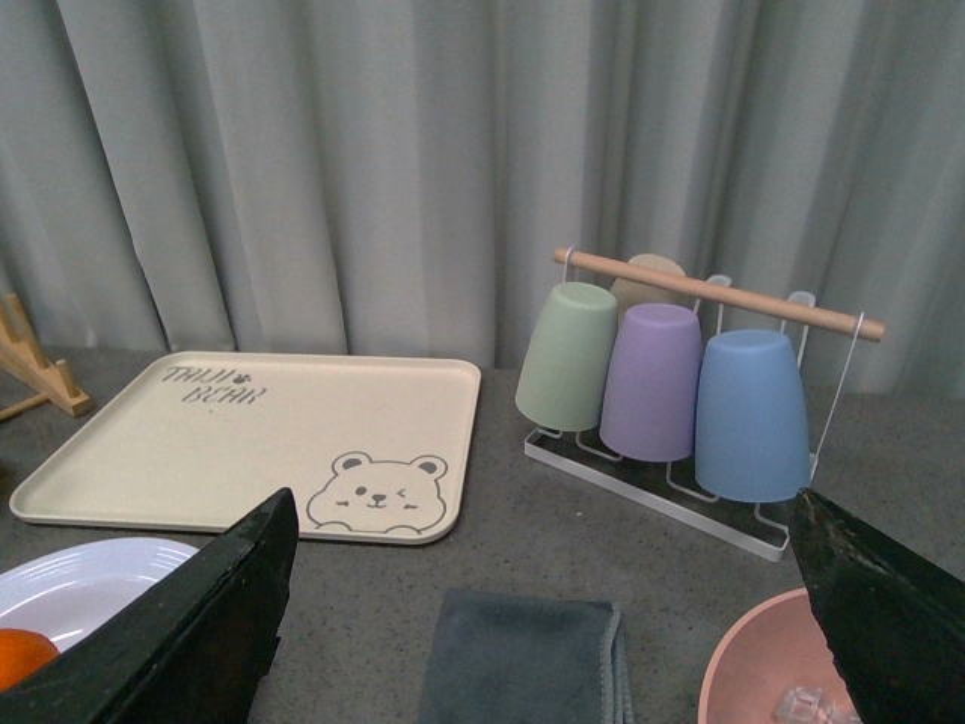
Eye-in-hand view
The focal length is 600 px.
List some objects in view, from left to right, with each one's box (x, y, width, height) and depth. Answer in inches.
- white plate: [0, 537, 198, 115], 16.1 in
- wooden rack: [0, 294, 93, 127], 25.0 in
- beige bear tray: [11, 353, 470, 192], 22.3 in
- dark gray cloth: [419, 590, 214, 134], 14.6 in
- green cup: [516, 282, 102, 149], 18.6 in
- cup drying rack: [525, 249, 360, 314], 19.5 in
- wooden rack: [553, 249, 332, 93], 15.2 in
- purple cup: [600, 303, 103, 160], 17.3 in
- beige cup: [611, 253, 75, 68], 19.7 in
- blue cup: [695, 330, 115, 172], 15.7 in

